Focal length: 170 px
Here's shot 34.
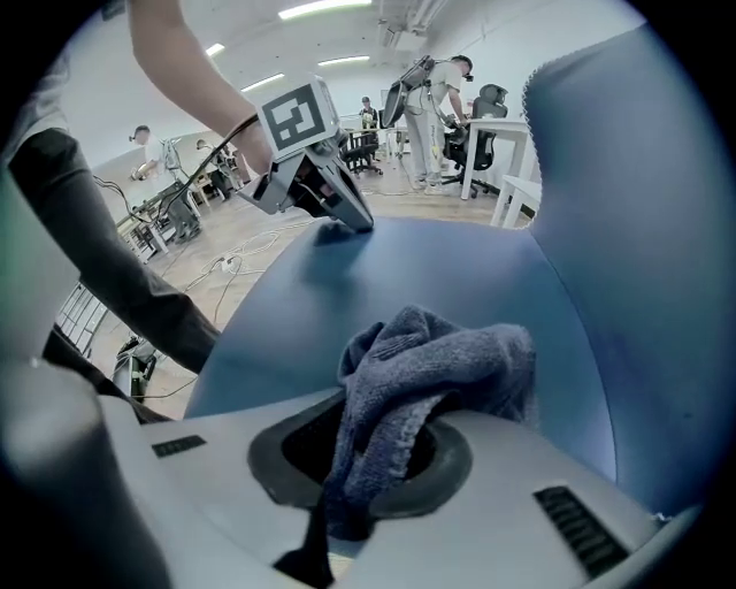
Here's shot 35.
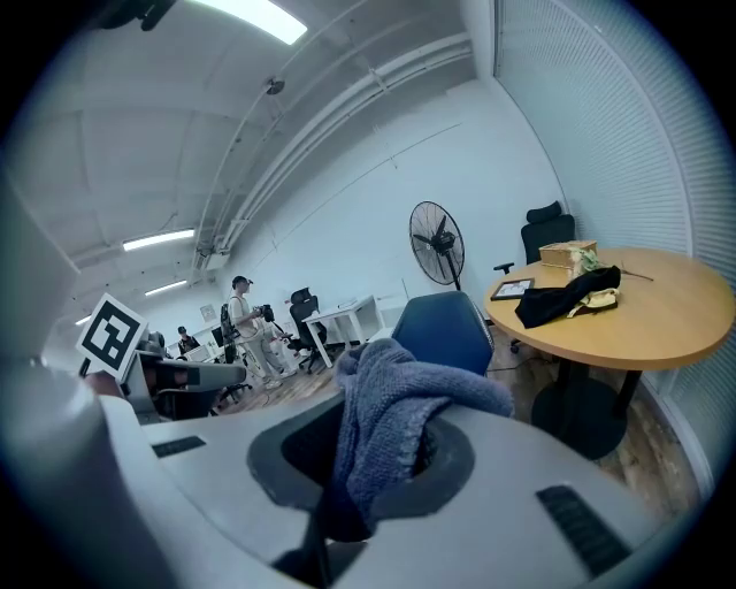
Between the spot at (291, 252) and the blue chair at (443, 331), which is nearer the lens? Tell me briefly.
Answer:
The blue chair at (443, 331) is closer to the camera.
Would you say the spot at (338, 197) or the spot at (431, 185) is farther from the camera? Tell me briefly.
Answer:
That's the spot at (338, 197).
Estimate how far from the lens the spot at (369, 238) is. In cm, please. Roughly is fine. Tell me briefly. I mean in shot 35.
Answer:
Approximately 208 centimetres.
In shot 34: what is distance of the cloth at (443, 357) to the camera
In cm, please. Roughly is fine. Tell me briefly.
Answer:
The cloth at (443, 357) sits about 8 centimetres away.
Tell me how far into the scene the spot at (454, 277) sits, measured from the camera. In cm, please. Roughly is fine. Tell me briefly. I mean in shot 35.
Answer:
It's roughly 151 centimetres from the lens.
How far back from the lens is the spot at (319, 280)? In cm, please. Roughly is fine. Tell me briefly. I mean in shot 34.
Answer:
About 18 centimetres.
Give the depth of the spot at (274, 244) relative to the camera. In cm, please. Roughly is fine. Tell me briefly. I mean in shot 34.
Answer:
Its depth is about 115 centimetres.
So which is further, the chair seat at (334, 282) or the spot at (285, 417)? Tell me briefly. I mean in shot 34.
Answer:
I'd go with the chair seat at (334, 282).
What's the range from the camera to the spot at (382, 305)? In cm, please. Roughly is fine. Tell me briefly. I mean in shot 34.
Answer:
Depth: 16 centimetres.
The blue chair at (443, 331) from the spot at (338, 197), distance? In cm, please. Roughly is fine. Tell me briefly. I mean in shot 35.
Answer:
Best guess: 217 centimetres.
